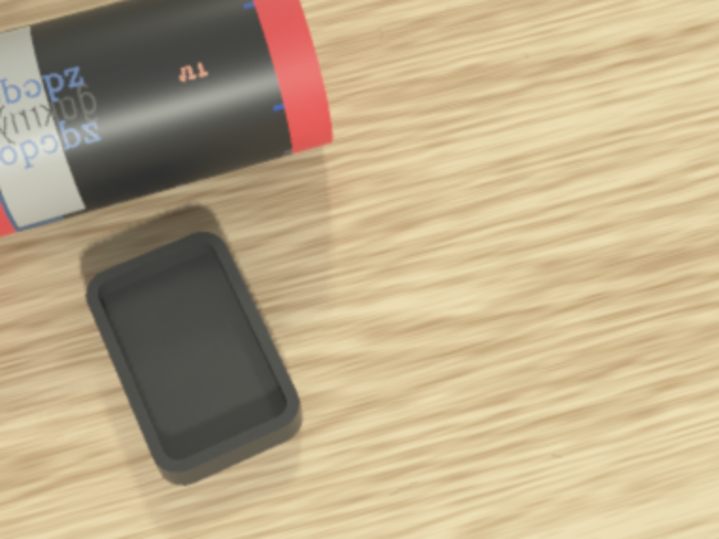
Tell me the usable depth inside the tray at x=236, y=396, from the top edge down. 0.4 inches
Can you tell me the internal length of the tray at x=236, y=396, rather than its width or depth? 2.9 inches
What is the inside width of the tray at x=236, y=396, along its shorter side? 1.7 inches
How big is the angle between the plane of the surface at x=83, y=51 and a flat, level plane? 1°
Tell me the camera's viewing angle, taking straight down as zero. 28°
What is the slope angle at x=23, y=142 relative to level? 43°
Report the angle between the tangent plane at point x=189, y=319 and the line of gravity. 90°
